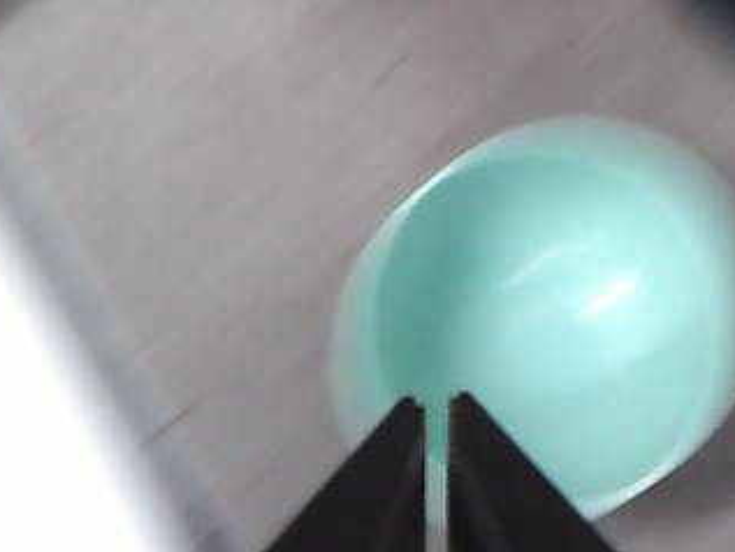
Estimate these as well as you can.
Depth estimate for the teal bowl at pixel <564, 309>, please. Answer in centimeters.
=> 36.5
Depth estimate for the spot at pixel <682, 309>, please. Answer in centimeters.
=> 33.7
Depth estimate for the spot at pixel <209, 397>, please. Answer in centimeters.
=> 39.9
Depth estimate for the spot at pixel <214, 126>, please. Answer in centimeters.
=> 44.4
Depth estimate for the spot at pixel <411, 328>, please. Answer in centimeters.
=> 35.0
Depth estimate for the spot at pixel <534, 520>, please. Answer in centimeters.
=> 9.2
